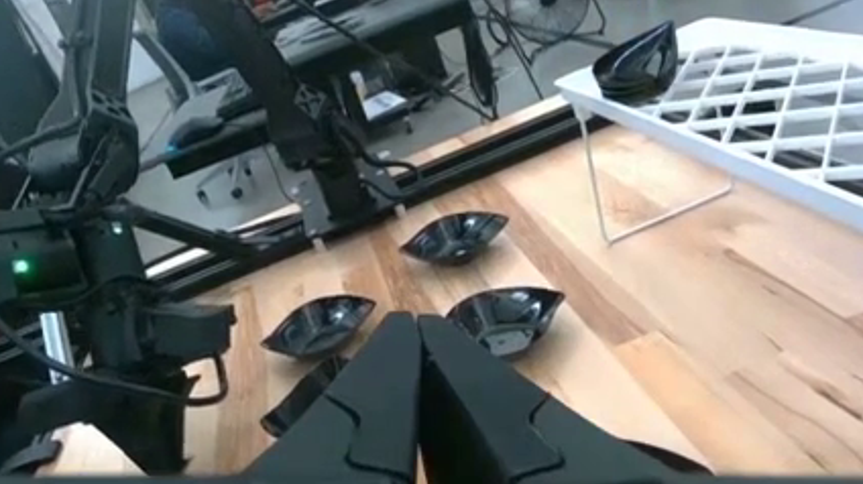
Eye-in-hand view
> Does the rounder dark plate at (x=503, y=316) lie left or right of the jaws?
right
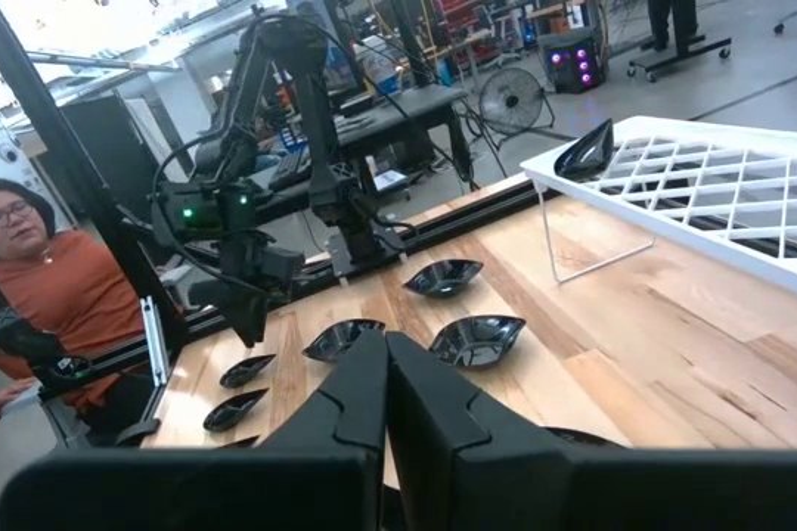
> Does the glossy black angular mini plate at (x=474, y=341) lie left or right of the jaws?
right
